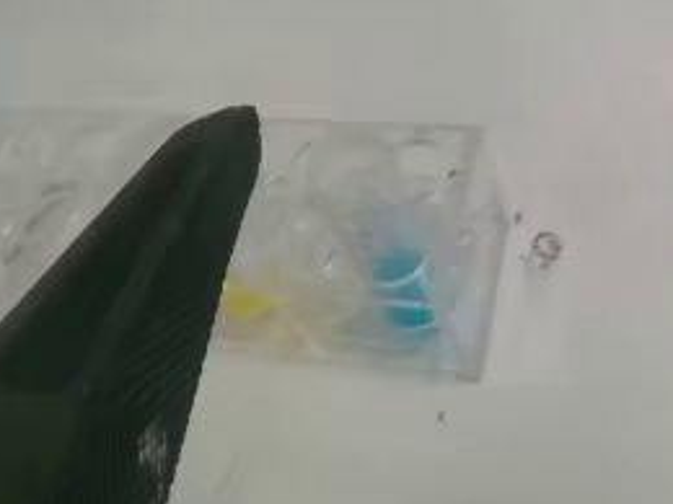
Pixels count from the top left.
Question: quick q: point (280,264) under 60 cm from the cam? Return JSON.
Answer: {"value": true}

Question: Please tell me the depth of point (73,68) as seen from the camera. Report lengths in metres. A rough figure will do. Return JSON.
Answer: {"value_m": 0.54}

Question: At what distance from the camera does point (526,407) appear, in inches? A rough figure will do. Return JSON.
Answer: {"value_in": 14}

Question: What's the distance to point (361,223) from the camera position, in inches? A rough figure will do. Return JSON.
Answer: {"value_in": 14}

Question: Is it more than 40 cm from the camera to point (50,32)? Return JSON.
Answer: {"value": true}

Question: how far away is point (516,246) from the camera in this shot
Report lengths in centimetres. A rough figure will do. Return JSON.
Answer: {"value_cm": 38}

